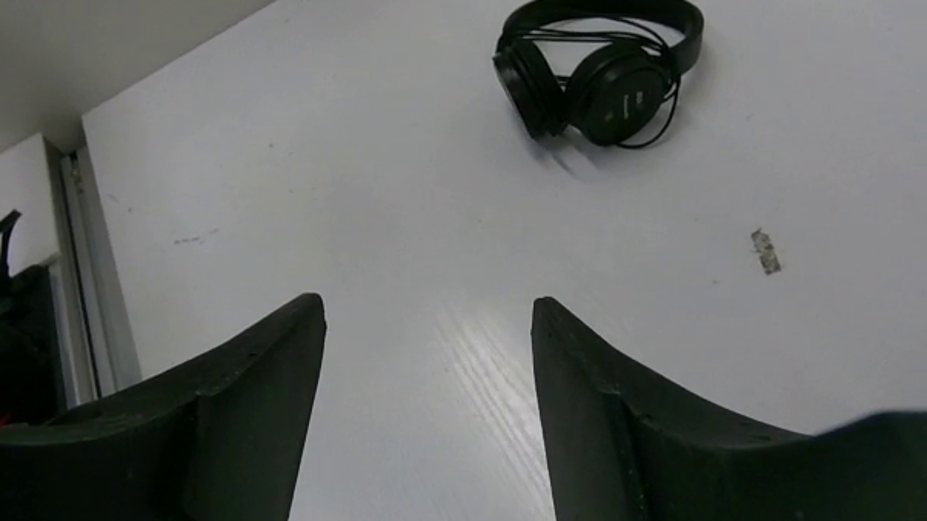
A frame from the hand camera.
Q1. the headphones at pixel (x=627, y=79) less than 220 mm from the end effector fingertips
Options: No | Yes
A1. No

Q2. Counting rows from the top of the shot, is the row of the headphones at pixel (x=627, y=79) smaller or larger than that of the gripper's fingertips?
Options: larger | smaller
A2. smaller

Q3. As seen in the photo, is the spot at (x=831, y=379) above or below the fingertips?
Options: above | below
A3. below

